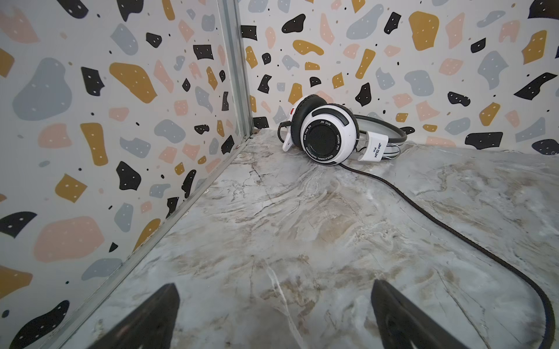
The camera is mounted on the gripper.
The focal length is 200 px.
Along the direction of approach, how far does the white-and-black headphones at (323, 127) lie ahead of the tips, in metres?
0.263 metres in the pointing direction.
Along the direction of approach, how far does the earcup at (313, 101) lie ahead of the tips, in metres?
0.320 metres in the pointing direction.
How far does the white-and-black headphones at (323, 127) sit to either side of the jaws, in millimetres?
82 millimetres right.
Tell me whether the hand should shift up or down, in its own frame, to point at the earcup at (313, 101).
It's up.
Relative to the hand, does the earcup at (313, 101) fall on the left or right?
Right, as far as I can tell.
